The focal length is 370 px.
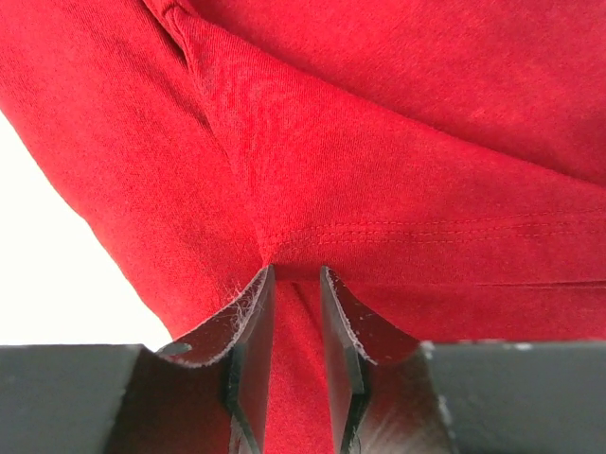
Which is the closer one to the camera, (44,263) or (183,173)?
(183,173)

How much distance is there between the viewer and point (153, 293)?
16.2 cm

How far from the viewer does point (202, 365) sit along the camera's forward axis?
4.6 cm

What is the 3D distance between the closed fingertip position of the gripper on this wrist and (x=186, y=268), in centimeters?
4.6

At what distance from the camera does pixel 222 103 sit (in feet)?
0.46

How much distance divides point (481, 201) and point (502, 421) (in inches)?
5.00

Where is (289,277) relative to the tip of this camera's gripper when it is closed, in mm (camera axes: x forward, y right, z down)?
(5, -3, 0)

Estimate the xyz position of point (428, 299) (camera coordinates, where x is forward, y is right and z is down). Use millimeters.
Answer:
(155, 53, 30)

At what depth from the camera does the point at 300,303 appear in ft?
0.53

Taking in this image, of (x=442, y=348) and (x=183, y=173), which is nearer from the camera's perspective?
(x=442, y=348)

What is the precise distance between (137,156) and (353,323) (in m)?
0.11

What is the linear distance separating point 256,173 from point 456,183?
3.06 inches

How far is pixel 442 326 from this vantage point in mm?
157

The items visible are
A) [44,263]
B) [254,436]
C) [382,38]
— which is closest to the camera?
[254,436]

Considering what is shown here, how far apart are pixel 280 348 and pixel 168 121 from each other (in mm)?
106

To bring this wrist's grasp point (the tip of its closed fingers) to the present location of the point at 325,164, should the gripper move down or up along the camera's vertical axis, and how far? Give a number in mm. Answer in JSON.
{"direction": "up", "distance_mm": 45}

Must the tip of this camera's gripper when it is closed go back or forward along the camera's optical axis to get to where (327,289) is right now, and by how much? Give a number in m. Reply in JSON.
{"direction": "back", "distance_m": 0.024}

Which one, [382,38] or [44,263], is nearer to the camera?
[382,38]

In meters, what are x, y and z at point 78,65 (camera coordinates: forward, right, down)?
(0.143, -0.087, -0.064)

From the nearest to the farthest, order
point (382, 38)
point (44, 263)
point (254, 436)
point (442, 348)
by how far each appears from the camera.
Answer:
point (442, 348), point (254, 436), point (382, 38), point (44, 263)

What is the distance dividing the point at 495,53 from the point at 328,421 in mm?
168

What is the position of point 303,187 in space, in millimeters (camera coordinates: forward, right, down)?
(145, 1, -16)

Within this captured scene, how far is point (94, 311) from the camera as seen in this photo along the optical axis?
0.20 metres

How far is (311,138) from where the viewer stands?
5.54 inches

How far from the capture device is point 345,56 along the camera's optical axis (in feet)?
0.45

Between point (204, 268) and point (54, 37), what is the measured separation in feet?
0.35

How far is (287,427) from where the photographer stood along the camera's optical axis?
0.17 meters
